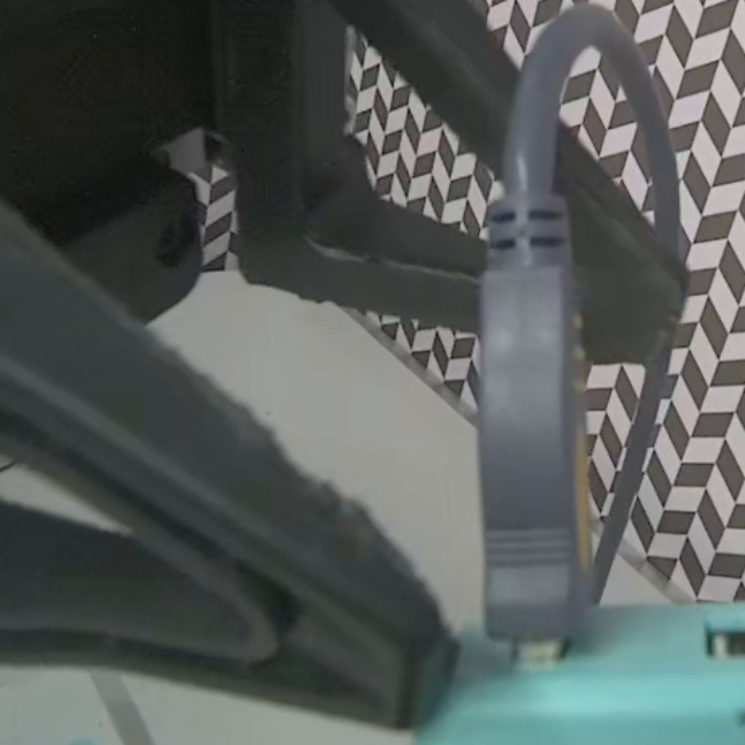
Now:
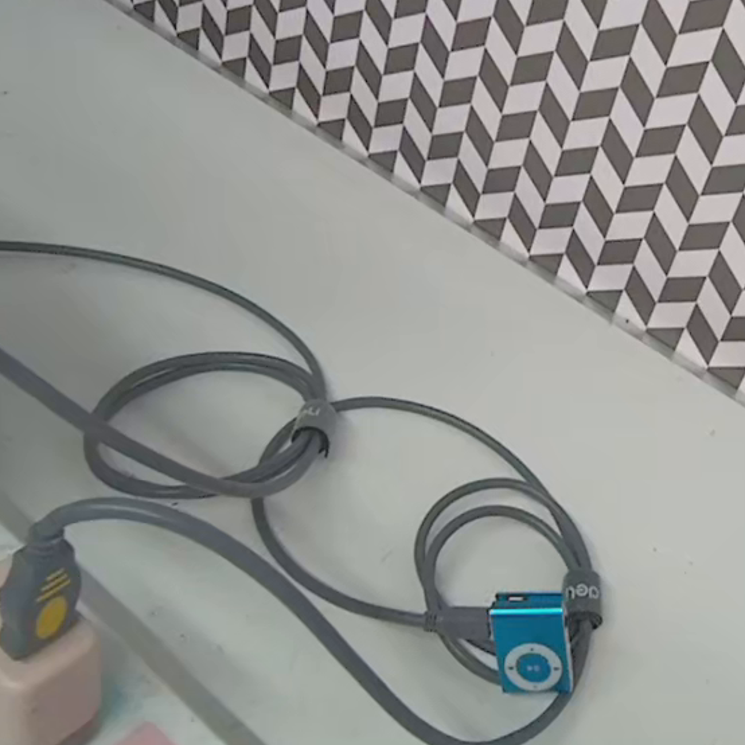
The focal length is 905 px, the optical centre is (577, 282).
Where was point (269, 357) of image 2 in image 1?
hidden
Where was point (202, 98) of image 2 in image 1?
[426, 411]
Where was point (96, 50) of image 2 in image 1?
[346, 358]
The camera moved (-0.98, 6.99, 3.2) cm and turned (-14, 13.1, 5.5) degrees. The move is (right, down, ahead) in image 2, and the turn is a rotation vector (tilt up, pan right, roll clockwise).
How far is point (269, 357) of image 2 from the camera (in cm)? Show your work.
In image 1: hidden, so can't triangulate
Estimated depth ~ 48.2 cm
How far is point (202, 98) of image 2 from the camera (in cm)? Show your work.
In image 1: (426, 411)
Lens distortion: small, but non-square pixels can throw off triangulation
Estimated depth ~ 68.2 cm
